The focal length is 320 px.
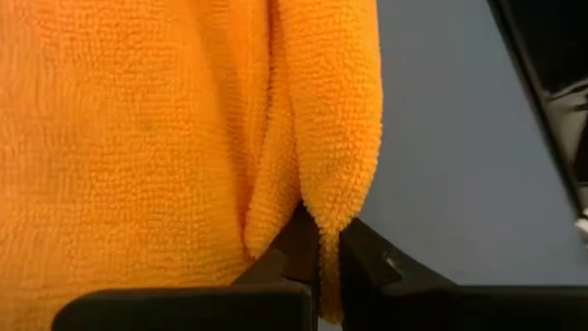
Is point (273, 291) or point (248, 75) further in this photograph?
point (248, 75)

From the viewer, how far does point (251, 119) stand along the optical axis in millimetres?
113

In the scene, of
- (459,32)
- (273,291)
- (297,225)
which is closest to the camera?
(273,291)

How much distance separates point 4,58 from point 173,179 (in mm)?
63

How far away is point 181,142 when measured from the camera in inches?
4.31

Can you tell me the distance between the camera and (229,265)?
4.40 inches

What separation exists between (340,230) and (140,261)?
0.067m

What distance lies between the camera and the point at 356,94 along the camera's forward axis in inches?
3.52

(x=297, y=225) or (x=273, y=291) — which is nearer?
(x=273, y=291)

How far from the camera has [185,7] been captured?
11.2 centimetres

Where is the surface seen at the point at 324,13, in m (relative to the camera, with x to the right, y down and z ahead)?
(0.009, -0.043, 0.091)

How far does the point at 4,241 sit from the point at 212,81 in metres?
0.082

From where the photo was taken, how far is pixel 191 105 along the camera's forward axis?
0.111 m

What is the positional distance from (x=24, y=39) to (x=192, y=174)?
2.61 inches

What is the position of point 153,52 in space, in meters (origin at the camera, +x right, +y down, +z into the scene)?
(-0.047, -0.038, 0.108)

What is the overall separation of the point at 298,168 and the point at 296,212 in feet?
0.046

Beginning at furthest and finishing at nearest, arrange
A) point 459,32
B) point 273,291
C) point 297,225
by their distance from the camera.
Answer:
1. point 459,32
2. point 297,225
3. point 273,291

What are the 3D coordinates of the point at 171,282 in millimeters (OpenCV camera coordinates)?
(-41, 39, 107)

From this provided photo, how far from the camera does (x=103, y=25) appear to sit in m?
0.104

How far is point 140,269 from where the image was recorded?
0.104 m

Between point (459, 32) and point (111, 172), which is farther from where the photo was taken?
point (459, 32)

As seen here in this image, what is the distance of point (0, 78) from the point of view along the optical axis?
0.320 ft

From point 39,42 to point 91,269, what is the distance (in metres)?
0.074
